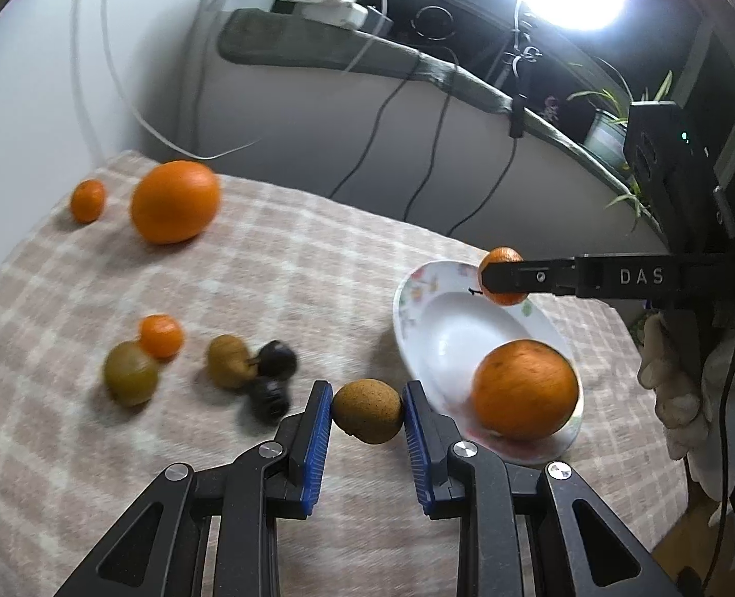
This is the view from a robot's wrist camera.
Point (446, 243) or the flowered white plate at (441, 322), which one's closer?
flowered white plate at (441, 322)
Roughly how far is point (291, 567) from the flowered white plate at (441, 322) in the actual scene? In m, please. Number only.
0.198
For this image, determine the depth of point (209, 258). In m, please. Number only.
0.216
How far is the large orange at (525, 389) from me, looking through this camera? In m, please. Number only.
0.154
Could you estimate how far the brown kiwi at (368, 409) is from the camera? In m, please. Number only.
0.105
Distance of point (253, 240) from the lens? In m, please. Number only.
0.244
For the log: distance between the large orange at (525, 389) and point (142, 124)? In m, please. Number only.
0.499
So how far is the brown kiwi at (368, 409) from point (209, 258)? In m, please. Number only.
0.178
